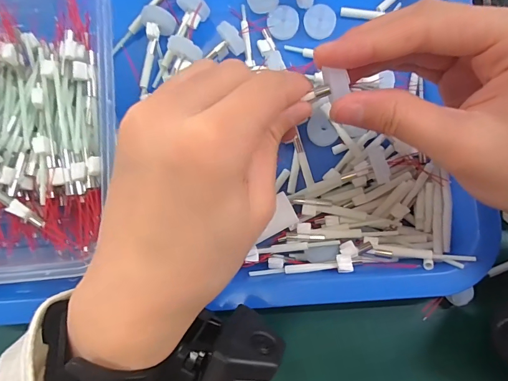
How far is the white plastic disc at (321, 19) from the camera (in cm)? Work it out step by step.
Opposite edges: (319, 3), (319, 40)
Real size: about 2.4 cm
Size in pixels = 40 - 3 = 37 px
Focal length: about 360 px
Distance from the camera = focal length * real size / size in pixels = 360 * 2.4 / 37 = 23.4 cm
